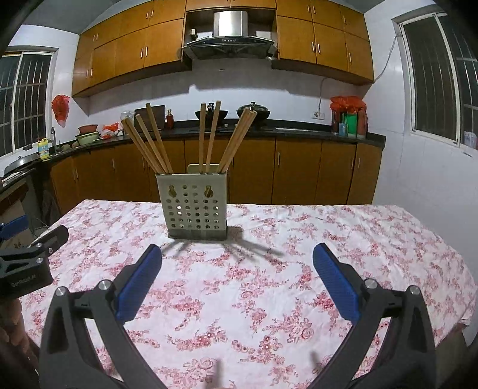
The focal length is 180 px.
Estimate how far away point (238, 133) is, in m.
0.266
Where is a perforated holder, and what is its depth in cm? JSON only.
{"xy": [193, 199], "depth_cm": 33.4}
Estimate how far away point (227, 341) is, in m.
0.173
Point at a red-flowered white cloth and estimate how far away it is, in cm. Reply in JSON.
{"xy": [243, 311], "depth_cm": 21.8}
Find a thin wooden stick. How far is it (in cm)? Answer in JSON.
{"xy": [161, 162], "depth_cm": 29.9}
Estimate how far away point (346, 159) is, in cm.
146.7
